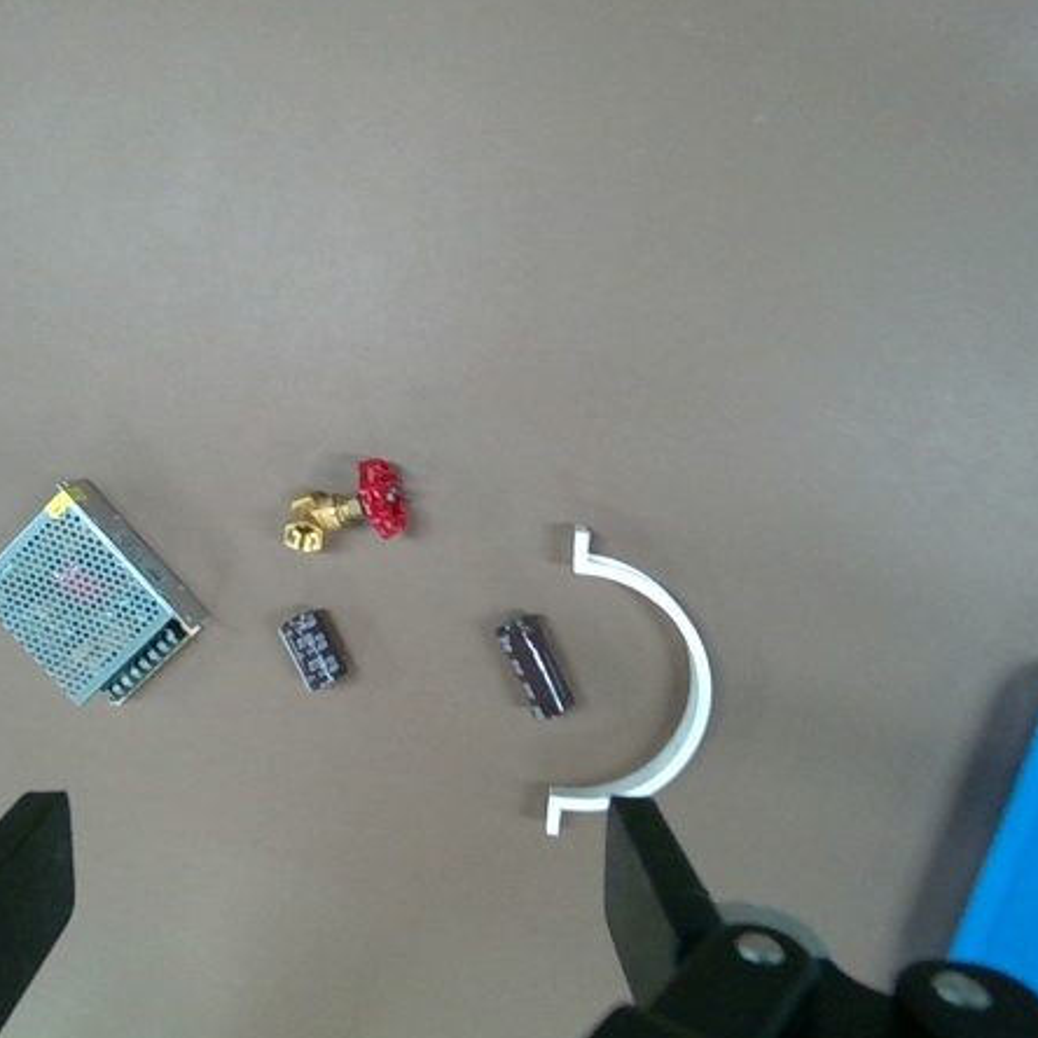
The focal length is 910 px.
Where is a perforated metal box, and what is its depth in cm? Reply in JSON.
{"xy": [78, 587], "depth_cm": 59.6}
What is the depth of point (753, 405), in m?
0.552
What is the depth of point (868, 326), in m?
0.537
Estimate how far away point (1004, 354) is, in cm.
52.9
